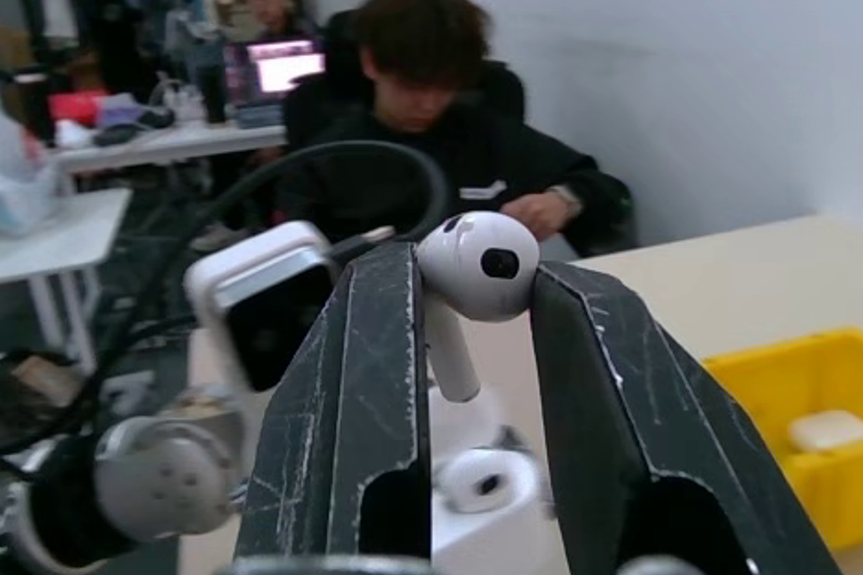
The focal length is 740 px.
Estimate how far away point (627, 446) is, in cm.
6.3
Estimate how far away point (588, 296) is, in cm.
8.1
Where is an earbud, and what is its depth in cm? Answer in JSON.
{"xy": [479, 259], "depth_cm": 9.7}
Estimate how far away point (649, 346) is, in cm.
7.2
